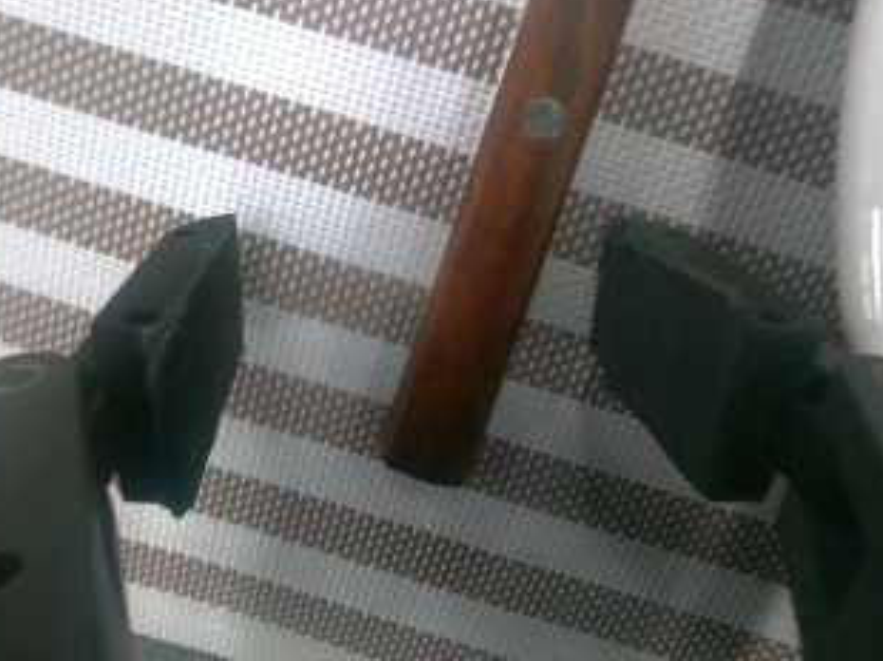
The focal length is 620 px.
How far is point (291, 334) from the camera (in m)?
0.108
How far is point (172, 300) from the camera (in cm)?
7.0
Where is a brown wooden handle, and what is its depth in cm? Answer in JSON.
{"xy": [499, 246], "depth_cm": 9.1}
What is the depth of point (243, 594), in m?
0.123
